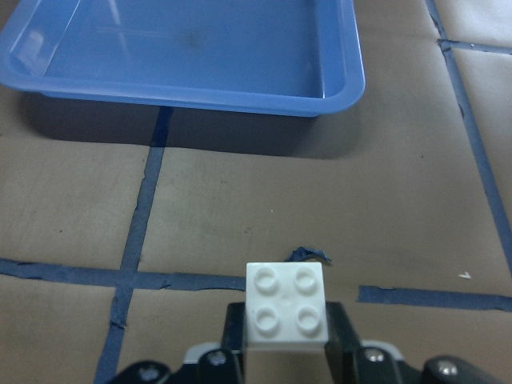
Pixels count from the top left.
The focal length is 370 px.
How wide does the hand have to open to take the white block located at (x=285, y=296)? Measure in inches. 1.2
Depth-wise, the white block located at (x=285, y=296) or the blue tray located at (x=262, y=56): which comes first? white block
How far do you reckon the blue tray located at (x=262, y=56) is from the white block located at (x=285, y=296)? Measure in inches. 9.1
